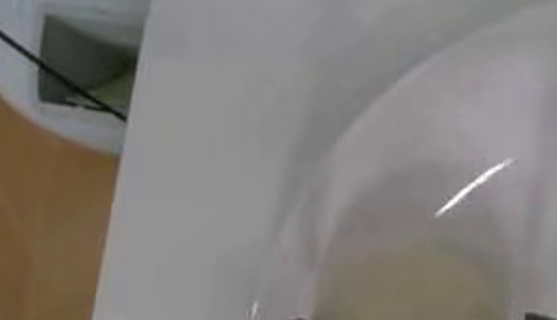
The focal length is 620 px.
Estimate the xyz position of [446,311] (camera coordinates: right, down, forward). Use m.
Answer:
(0.067, 0.061, 0.239)

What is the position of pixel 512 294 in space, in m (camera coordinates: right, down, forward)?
(0.093, 0.054, 0.234)

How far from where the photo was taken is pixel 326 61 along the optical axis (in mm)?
278

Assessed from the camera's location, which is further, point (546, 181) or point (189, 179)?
point (189, 179)

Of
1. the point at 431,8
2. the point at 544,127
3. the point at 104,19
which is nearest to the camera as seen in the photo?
the point at 544,127

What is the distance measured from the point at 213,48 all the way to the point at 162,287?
110mm

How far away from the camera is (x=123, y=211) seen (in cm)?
30.1

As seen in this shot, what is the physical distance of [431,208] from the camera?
0.794 ft

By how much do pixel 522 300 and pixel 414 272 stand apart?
0.045 m

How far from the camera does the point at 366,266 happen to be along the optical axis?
0.245 meters

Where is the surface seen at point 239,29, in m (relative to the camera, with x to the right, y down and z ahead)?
(-0.016, -0.058, 0.292)

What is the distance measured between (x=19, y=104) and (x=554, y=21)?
0.894 m

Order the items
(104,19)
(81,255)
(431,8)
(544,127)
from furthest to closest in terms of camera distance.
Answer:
(81,255)
(104,19)
(431,8)
(544,127)

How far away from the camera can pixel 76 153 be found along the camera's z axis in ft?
3.929

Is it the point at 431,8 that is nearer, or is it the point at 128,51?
the point at 431,8

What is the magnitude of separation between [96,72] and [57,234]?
13.45 inches

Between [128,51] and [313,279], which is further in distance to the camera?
[128,51]

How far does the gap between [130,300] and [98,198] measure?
912 mm

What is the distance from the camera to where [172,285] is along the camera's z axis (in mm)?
289

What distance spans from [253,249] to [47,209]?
39.74 inches

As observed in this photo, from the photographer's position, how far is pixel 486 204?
0.781 ft

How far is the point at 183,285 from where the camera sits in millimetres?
287

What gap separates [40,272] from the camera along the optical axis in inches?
47.24
